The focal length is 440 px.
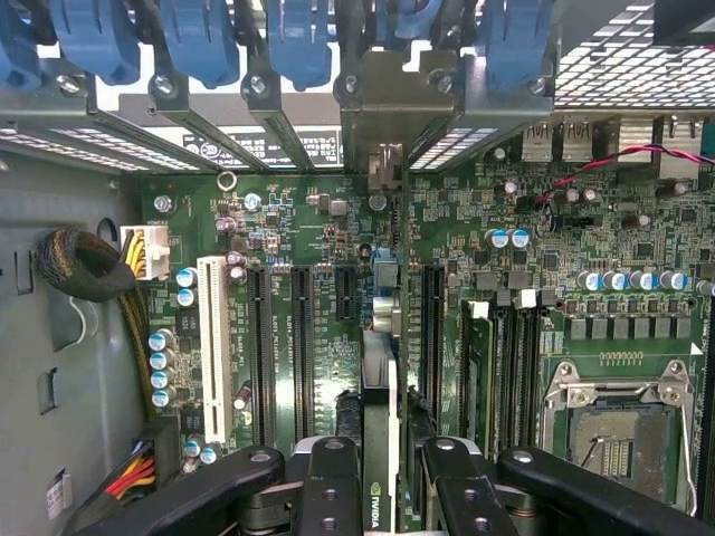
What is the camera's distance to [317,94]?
9.7 cm

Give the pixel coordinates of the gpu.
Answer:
[380, 385]

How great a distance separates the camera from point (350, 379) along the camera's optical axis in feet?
0.701

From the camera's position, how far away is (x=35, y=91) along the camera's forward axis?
93 millimetres

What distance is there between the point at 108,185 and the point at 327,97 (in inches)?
5.35

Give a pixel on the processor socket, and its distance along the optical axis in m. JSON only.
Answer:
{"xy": [610, 431], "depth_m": 0.218}

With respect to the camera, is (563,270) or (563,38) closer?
(563,38)

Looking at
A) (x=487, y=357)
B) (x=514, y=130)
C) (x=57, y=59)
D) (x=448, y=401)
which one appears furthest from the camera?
(x=448, y=401)

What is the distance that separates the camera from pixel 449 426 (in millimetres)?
215

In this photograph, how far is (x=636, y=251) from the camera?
21.0 cm

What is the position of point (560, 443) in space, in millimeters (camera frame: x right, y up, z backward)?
(102, -85, -218)

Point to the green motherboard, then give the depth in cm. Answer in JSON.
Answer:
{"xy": [301, 235], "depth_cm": 20.7}

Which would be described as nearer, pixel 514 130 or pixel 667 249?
pixel 514 130

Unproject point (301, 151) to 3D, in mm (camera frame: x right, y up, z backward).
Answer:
(-19, 42, -153)

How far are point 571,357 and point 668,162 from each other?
0.318 feet

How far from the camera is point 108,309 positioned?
0.189m

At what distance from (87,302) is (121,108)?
0.096 meters

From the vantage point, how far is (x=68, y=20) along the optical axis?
0.261ft

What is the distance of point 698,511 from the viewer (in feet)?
0.734

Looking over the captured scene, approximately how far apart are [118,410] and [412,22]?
0.194 m
